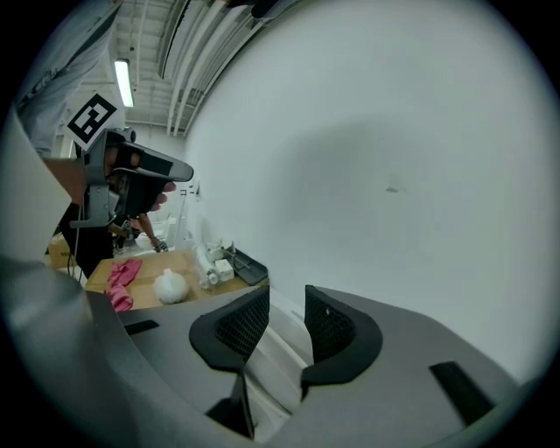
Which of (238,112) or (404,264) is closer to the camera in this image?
(404,264)

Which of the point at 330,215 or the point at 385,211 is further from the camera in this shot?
the point at 330,215

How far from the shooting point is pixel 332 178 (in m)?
0.341

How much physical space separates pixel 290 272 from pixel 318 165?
14.68 inches

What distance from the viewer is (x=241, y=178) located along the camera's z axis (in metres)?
0.659

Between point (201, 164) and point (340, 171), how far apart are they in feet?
4.870

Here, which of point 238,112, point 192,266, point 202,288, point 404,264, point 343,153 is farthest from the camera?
point 238,112

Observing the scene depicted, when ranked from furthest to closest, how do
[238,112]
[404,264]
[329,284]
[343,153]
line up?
[238,112]
[329,284]
[343,153]
[404,264]

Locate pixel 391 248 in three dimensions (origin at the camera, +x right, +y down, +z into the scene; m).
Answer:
(0.244, 0.058, 0.250)

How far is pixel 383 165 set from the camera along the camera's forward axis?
0.828 ft

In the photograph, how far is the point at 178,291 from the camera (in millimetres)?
342

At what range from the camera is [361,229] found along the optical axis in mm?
297

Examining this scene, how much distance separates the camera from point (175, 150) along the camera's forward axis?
7.741 ft

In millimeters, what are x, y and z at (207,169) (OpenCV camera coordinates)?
(-710, -495, 1085)

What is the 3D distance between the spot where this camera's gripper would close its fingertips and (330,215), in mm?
290

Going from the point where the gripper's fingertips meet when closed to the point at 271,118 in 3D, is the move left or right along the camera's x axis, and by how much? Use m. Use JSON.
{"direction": "left", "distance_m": 0.048}

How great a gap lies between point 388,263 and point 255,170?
59.3 centimetres

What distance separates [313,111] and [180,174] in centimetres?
44.1

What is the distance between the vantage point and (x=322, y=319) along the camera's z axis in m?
0.075

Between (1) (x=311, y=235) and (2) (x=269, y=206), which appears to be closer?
(1) (x=311, y=235)

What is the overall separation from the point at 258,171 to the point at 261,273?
451 mm

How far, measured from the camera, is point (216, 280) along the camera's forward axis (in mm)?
468

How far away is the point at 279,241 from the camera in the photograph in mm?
492

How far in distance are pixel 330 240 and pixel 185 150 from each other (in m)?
3.326

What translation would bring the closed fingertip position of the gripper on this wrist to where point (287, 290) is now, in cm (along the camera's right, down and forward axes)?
(2.0, 20.8, 37.2)

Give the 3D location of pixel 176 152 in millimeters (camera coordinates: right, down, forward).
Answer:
(-2522, -1635, 2381)

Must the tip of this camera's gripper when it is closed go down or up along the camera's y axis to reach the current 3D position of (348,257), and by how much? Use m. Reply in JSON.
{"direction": "down", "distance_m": 0.040}
